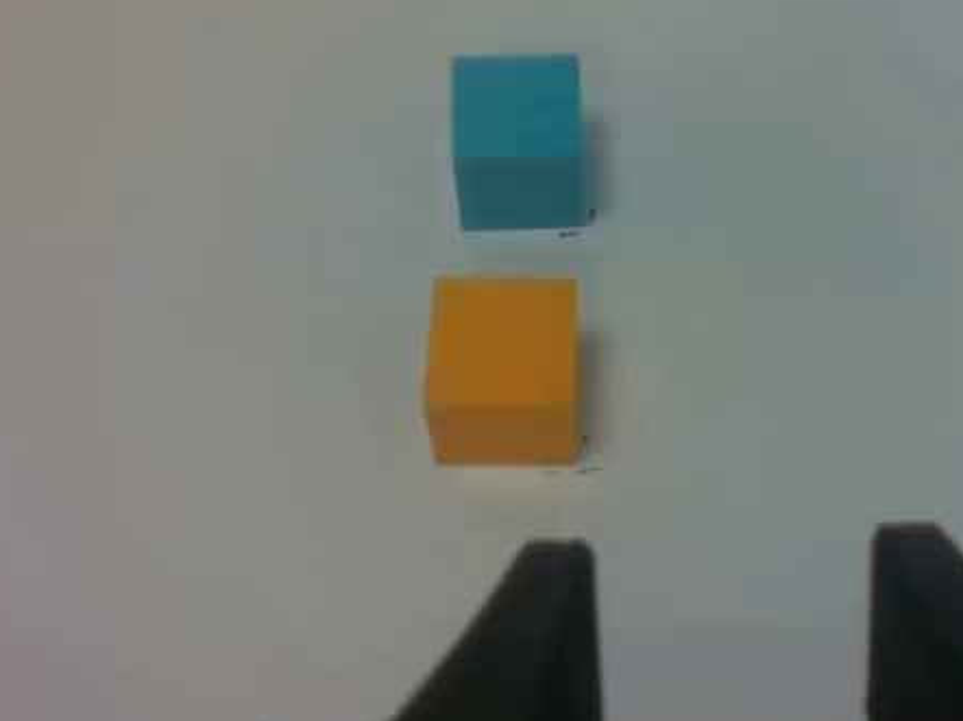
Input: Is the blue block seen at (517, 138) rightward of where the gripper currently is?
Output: no
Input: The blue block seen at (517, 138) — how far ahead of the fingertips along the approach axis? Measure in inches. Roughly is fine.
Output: 12 inches
